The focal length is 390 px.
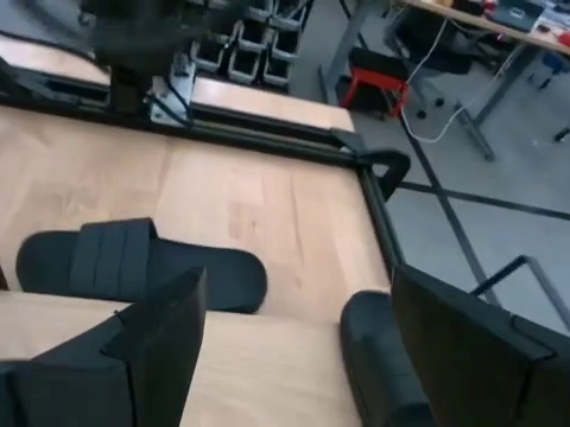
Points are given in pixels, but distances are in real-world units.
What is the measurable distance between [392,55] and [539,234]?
1555mm

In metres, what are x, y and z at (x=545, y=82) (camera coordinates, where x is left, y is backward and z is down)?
(-2.816, -4.308, -1.422)

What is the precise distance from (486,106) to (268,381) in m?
3.203

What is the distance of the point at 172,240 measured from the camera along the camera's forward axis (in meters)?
0.438

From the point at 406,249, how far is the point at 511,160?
61.28 inches

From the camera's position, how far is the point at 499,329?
69 mm

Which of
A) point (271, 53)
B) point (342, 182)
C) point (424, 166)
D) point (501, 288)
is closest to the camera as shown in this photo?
point (342, 182)

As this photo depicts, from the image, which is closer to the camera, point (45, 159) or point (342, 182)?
point (45, 159)

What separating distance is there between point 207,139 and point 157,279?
0.882 feet

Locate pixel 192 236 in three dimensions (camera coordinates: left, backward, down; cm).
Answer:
(11.1, -45.1, 2.8)

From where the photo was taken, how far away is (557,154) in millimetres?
3186

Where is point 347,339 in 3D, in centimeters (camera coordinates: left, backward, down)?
(-5.6, -35.3, 11.6)

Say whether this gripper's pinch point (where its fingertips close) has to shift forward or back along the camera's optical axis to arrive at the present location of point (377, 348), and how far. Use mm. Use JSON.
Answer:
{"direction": "forward", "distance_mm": 209}

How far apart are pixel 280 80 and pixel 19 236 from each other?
2.114 m

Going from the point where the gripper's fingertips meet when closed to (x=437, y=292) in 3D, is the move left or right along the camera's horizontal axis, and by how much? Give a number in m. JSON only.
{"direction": "right", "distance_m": 0.030}

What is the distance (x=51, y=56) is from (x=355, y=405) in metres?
0.665

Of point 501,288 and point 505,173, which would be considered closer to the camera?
point 501,288

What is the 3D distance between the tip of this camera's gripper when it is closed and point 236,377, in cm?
24.0

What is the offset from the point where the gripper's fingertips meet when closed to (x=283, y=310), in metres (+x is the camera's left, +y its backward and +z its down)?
(0.006, -0.314, 0.088)

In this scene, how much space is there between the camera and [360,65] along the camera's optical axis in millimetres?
2433

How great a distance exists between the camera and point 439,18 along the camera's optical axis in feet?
8.101

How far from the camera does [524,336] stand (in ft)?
0.220

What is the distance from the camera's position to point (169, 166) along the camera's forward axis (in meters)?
0.517

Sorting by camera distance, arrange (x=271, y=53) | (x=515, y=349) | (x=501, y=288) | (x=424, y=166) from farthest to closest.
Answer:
1. (x=424, y=166)
2. (x=271, y=53)
3. (x=501, y=288)
4. (x=515, y=349)

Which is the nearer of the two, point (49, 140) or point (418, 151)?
point (49, 140)

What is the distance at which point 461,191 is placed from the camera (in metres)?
2.399

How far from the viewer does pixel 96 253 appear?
0.336m
